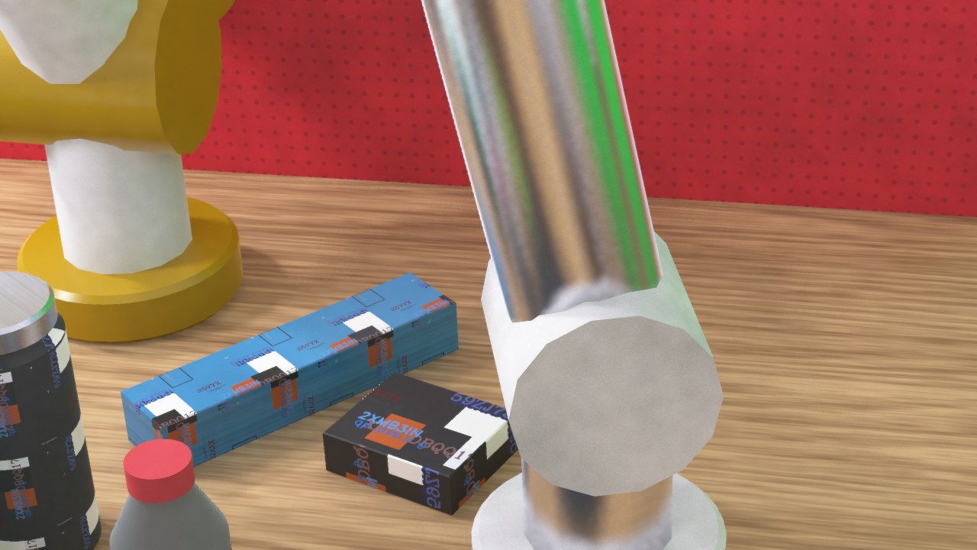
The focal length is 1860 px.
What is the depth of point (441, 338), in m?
1.130
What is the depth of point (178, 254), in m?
1.186
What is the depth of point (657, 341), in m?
0.819
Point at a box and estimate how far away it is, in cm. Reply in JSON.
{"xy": [420, 442], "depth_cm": 101.5}
